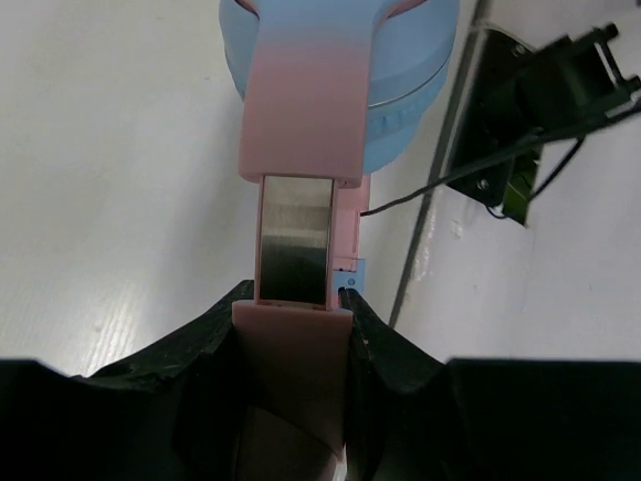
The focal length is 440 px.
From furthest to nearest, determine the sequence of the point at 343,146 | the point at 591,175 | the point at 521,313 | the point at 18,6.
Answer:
the point at 591,175 → the point at 521,313 → the point at 18,6 → the point at 343,146

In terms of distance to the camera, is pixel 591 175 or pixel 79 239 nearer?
pixel 79 239

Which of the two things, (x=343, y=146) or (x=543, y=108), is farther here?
(x=543, y=108)

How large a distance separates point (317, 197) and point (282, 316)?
0.03 metres

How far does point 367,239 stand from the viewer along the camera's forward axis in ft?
1.43

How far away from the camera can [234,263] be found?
0.39 meters

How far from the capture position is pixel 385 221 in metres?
0.45

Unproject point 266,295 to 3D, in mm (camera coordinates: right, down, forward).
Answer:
(-13, 13, 102)

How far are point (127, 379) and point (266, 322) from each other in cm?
3.8

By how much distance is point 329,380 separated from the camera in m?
0.10

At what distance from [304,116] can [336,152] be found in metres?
0.01

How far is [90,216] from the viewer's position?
35.3 cm

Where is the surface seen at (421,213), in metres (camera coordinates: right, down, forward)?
(0.107, -0.028, 0.461)

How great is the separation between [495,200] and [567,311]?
170 mm

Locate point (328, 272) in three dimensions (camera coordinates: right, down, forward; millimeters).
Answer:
(2, 7, 100)

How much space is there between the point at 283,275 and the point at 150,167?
31.3 centimetres

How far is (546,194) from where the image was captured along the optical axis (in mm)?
522

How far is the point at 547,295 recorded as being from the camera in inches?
20.10

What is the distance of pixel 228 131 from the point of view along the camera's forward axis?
0.40 metres

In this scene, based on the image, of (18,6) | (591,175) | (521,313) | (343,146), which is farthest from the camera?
(591,175)

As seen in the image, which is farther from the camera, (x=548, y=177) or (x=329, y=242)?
(x=548, y=177)

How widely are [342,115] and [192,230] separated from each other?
0.31m

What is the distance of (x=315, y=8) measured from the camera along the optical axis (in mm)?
106
